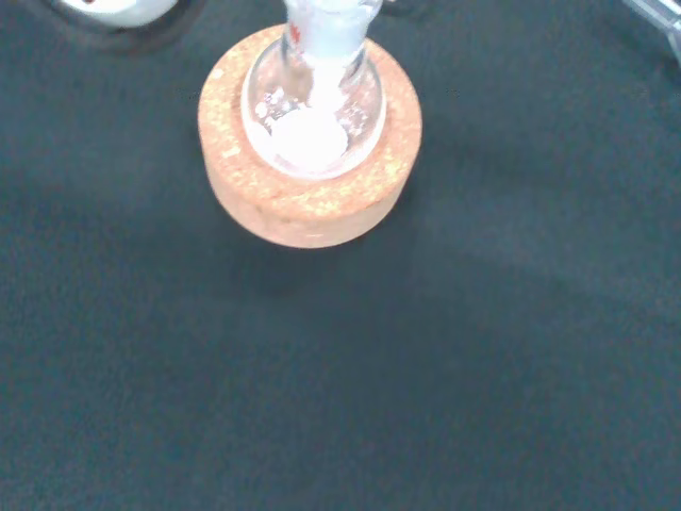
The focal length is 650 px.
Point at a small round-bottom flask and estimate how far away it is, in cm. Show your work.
Location: (313, 98)
Opposite edges: (243, 89), (382, 89)
Size in the image = 382 - 243 = 139 px
Real size ~ 4.8 cm
Depth = focal length * real size / size in the image = 650 * 4.8 / 139 = 22.4 cm
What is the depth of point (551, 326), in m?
0.25
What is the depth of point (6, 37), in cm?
26.0
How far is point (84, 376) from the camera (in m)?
0.22
